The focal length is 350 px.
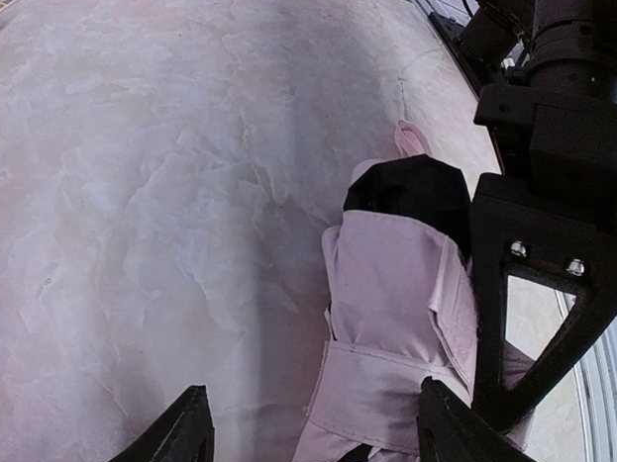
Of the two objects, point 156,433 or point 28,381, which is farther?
point 28,381

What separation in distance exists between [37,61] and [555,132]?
28.4 centimetres

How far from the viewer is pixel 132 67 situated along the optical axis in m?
0.19

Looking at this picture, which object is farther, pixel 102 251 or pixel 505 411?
pixel 102 251

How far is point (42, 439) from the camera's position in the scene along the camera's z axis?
88 mm

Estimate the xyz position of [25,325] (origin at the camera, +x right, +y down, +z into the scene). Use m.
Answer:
(-0.116, 0.039, 0.106)

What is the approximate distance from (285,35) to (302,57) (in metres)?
0.03

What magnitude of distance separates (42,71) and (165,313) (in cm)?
18.5

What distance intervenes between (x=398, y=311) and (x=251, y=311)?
0.07 meters

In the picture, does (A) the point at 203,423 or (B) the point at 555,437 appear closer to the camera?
(A) the point at 203,423

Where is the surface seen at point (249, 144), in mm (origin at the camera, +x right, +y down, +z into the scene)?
(-33, -48, 188)

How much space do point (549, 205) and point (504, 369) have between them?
5.8cm

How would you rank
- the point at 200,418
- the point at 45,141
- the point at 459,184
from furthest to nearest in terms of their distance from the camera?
the point at 45,141 > the point at 459,184 > the point at 200,418

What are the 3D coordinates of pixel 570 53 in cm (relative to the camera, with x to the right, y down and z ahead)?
(9.8, -6.6, 9.3)

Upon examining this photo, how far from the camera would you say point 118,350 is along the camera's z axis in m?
0.12

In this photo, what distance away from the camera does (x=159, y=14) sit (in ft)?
0.75

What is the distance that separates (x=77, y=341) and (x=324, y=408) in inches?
3.85

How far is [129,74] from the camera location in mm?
187

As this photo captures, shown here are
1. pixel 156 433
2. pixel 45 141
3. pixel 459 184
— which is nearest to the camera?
pixel 156 433

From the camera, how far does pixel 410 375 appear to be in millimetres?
98

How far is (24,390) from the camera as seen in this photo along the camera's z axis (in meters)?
0.10

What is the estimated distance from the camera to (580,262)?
0.09 metres

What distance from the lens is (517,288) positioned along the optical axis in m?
0.20
